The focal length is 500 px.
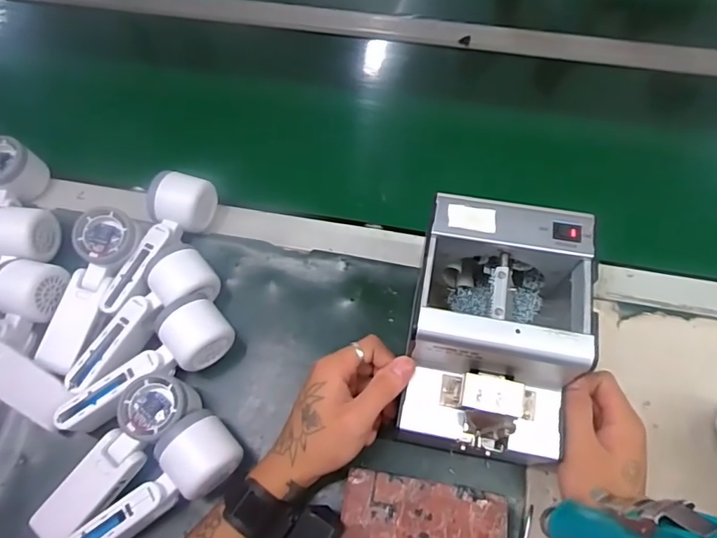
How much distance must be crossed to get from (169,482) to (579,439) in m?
0.330

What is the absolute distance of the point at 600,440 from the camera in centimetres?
37.6

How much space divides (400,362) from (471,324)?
0.232ft

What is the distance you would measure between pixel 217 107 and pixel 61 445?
2.709ft

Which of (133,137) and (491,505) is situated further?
(133,137)

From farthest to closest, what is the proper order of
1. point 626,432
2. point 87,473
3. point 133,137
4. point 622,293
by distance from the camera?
point 133,137 > point 622,293 > point 87,473 > point 626,432

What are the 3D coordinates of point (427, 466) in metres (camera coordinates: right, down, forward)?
(0.062, 0.178, 0.443)

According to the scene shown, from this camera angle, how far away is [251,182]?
1224mm

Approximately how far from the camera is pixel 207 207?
533mm

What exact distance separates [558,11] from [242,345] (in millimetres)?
734

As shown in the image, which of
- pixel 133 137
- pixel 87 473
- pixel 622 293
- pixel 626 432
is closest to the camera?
pixel 626 432

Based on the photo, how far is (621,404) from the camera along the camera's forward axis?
15.16 inches

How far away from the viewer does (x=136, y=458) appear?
1.387ft

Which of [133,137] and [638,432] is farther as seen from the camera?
[133,137]

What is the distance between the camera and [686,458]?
16.92 inches

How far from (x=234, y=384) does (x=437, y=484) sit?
8.35 inches

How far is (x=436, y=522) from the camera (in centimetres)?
38.6

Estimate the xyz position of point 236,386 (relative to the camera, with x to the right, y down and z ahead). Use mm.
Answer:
(-119, 115, 481)

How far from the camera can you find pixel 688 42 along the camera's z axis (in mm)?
891

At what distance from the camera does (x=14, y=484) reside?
0.439m

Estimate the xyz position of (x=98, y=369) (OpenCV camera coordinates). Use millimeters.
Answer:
(-237, 91, 449)

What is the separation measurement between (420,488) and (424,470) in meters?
0.046

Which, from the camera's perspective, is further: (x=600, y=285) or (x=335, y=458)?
(x=600, y=285)
